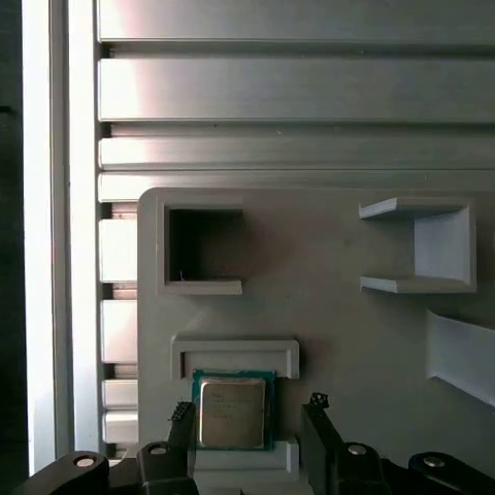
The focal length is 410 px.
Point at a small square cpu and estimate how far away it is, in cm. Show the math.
Position in the image: (233, 401)
Edge pixels: (232, 449), (234, 373)
Size in pixels = sqrt((234 - 232)^2 + (449 - 373)^2) = 76 px
Physical size ≈ 3.4 cm
Depth = focal length * physical size / size in pixels = 410 * 3.4 / 76 = 18.3 cm
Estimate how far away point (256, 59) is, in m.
0.204
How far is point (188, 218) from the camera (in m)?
0.186
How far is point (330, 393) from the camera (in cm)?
19.9
